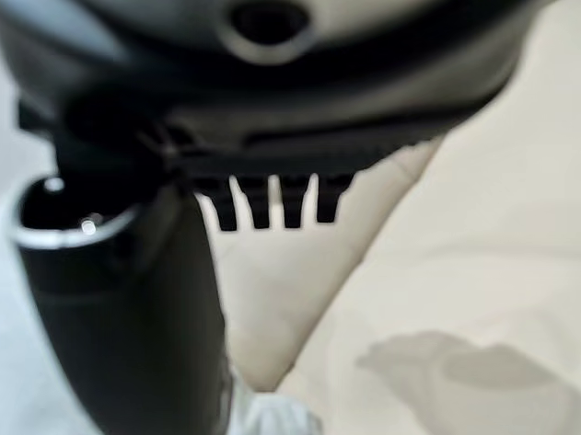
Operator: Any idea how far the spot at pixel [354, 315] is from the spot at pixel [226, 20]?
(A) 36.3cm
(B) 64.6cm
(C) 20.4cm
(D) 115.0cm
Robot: (A)
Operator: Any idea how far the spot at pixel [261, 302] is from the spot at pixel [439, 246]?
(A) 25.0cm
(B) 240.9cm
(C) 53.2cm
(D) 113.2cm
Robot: (A)
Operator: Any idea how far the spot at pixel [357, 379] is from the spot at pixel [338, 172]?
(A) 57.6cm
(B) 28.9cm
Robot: (B)
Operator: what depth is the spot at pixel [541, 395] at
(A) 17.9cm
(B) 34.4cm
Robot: (A)
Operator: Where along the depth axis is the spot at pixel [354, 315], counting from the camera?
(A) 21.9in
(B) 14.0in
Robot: (B)
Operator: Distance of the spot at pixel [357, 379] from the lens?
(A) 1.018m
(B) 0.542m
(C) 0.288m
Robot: (C)
